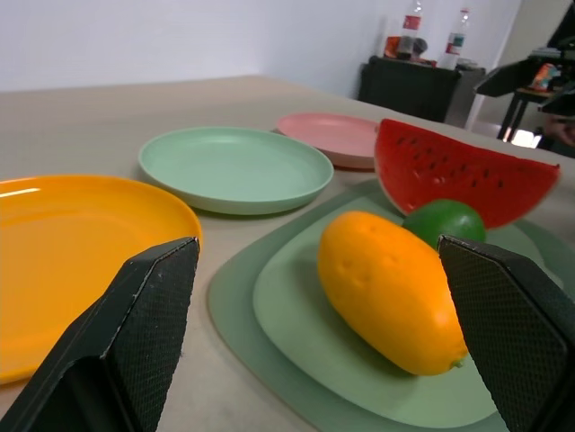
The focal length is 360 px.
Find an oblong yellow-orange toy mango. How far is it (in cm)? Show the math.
Pixel: (382, 276)
Edges: (329, 225), (462, 358)
Apparent size = √((462 − 329)² + (358 − 225)²) = 188 px
True size ≈ 8.8 cm
Depth = focal length × true size / apparent size = 360 × 8.8 / 188 = 16.9 cm
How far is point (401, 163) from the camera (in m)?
0.304
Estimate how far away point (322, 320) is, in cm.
19.1
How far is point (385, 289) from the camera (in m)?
0.156
